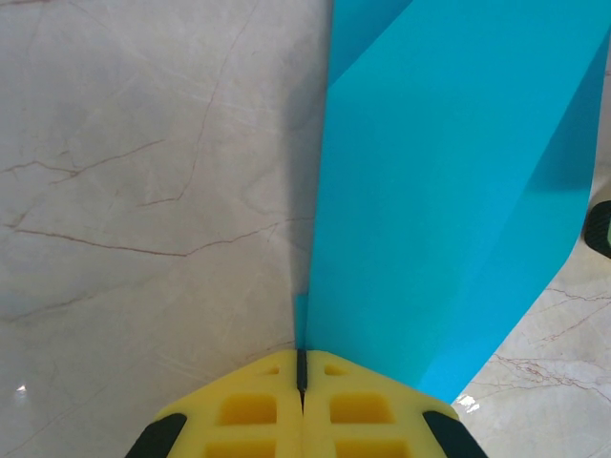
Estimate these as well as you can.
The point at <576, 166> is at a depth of 11.5 centimetres.
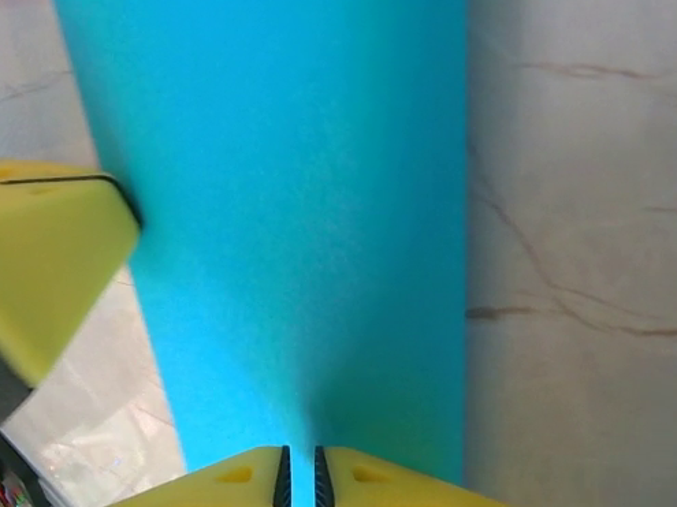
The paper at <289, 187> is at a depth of 8.3 centimetres.
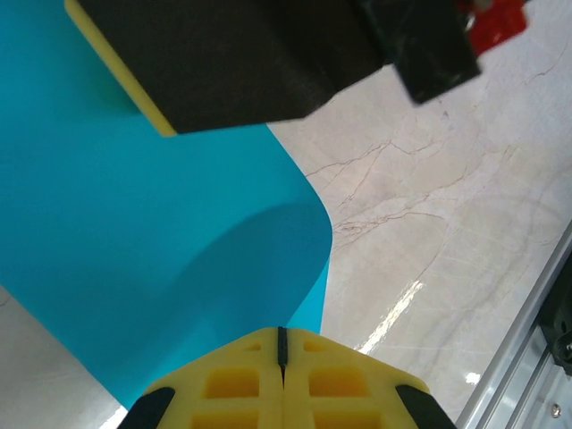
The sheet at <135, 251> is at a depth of 11.2 centimetres.
